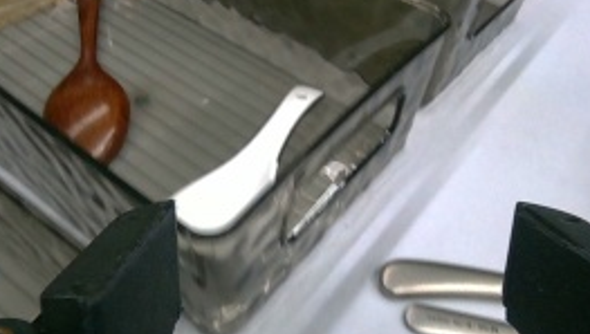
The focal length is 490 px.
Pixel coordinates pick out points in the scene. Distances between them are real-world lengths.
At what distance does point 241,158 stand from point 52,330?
0.18 m

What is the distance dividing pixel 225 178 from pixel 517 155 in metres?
0.16

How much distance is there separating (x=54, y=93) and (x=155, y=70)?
5.9 cm

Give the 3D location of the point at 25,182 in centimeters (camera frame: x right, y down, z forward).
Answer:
(-12.2, 0.7, 22.2)

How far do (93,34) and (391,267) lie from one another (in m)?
0.22

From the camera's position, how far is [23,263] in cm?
20.4

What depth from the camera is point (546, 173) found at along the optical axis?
0.868ft

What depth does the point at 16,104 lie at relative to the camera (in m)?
0.16

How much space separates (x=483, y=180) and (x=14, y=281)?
227mm

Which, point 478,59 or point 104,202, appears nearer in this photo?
point 104,202

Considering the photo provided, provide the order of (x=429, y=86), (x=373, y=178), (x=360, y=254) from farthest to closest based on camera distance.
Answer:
(x=429, y=86)
(x=373, y=178)
(x=360, y=254)

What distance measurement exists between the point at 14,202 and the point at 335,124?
0.331ft

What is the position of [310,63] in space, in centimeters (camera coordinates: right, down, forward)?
(0.9, -6.0, 29.0)

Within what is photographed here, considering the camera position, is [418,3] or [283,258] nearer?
[283,258]

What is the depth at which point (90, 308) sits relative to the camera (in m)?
0.06

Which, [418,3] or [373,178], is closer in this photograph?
[418,3]

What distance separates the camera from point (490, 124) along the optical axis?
28.7 cm

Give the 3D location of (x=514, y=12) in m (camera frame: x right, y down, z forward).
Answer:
(0.155, -0.109, 0.347)

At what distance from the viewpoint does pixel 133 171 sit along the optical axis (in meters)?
0.24

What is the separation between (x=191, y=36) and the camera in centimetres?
31.5

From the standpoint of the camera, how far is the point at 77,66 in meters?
0.27

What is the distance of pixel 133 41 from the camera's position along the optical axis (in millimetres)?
308

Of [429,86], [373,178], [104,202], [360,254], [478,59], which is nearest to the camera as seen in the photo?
[104,202]
